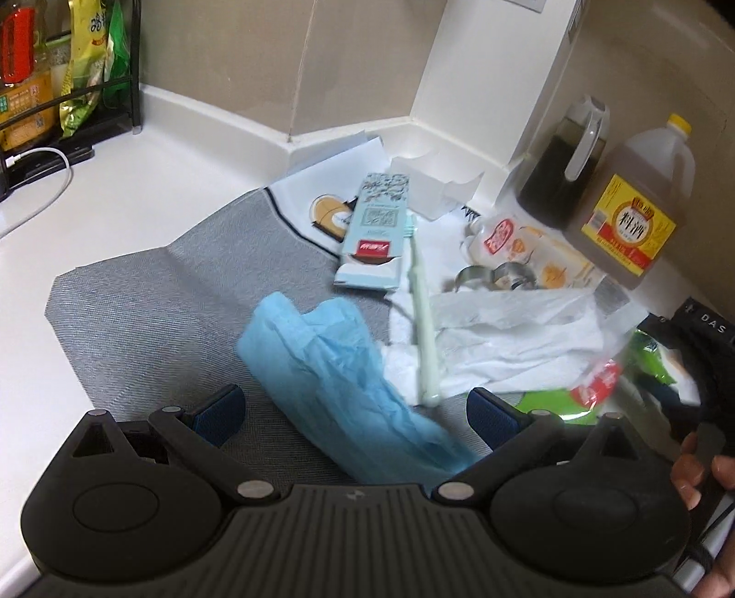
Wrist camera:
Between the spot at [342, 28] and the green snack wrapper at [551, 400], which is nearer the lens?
the green snack wrapper at [551, 400]

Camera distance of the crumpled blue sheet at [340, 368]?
around 0.149m

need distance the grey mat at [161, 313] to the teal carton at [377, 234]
around 0.146m

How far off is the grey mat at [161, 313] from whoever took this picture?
around 0.155m

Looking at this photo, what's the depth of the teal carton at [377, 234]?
around 0.228m

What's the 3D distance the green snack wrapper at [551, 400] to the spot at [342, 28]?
around 0.330m

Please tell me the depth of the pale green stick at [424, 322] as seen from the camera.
around 0.208m

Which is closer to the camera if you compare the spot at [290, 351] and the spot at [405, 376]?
the spot at [290, 351]

